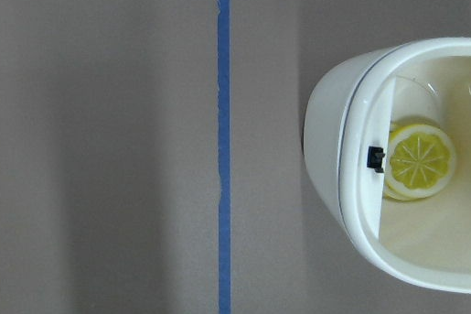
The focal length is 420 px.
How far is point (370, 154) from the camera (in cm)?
22.1
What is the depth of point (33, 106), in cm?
36.6
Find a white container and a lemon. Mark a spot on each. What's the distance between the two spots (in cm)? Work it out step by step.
White container: pixel (448, 221), depth ≈ 33.2 cm
Lemon: pixel (422, 159), depth ≈ 33.6 cm
Gap across the image ≈ 5.2 cm
Depth gap = 33.6 − 33.2 = 0.4 cm
Total distance = √(gap across the image² + depth gap²) = √(5.2² + 0.4²) = 5.2 cm
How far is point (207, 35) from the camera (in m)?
0.35
